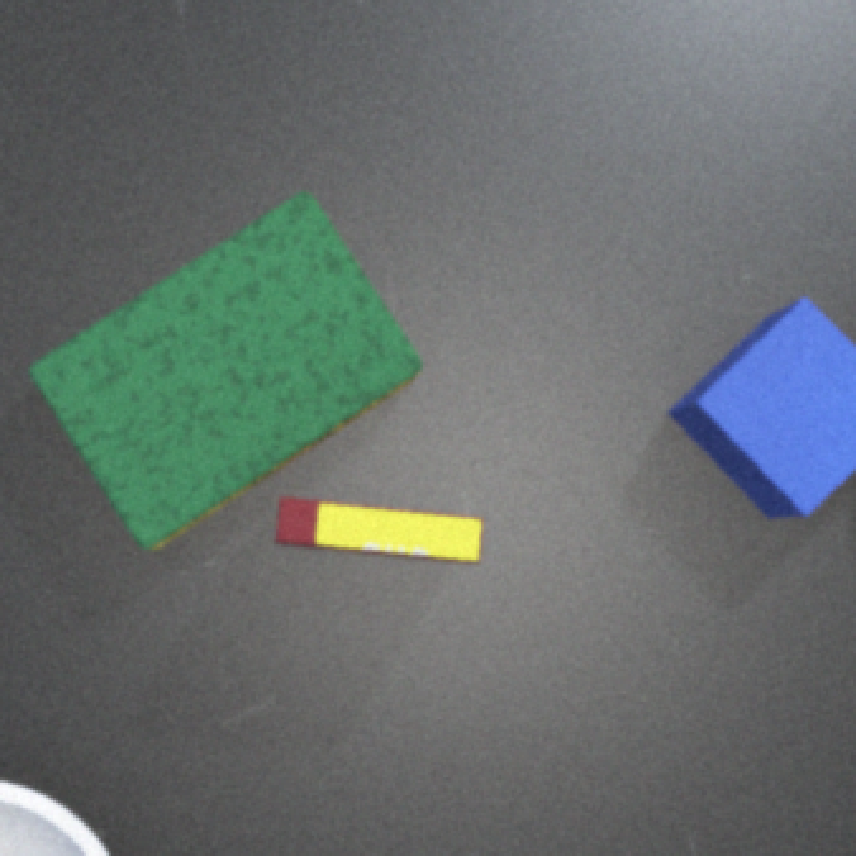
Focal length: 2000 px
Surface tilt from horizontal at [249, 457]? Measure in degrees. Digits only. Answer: 0
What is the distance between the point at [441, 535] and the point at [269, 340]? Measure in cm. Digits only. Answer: 7.7
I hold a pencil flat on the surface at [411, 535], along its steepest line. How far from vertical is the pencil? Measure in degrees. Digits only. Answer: 90
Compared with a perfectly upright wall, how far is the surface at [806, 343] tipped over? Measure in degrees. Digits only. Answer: 90
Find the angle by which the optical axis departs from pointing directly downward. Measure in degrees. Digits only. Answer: 6
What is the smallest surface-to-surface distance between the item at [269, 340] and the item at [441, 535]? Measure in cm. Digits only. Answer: 0.8
